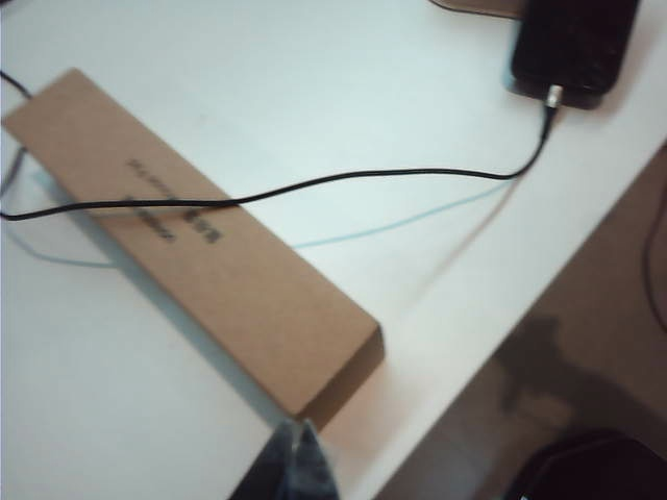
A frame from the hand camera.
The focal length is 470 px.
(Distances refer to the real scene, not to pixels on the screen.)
What is the direct line distance between the spot at (3, 333) and the spot at (602, 378)? The distance is about 105.4 centimeters.
Are the camera and the spot at (48, 128) less than 47 centimeters apart? (Y/N) Y
So which is further, the spot at (608, 18) or the spot at (112, 158)? The farther one is the spot at (608, 18).
What is the distance between the camera and the spot at (3, 333)? That's 33.3 centimeters.
How far apart are the spot at (48, 128) and the spot at (112, 158) in real space, point to point? Somewhere around 5.8 centimeters.
Tell me how far into the scene the spot at (447, 392) sits, measured from the camera. Depth: 29.5 centimeters.
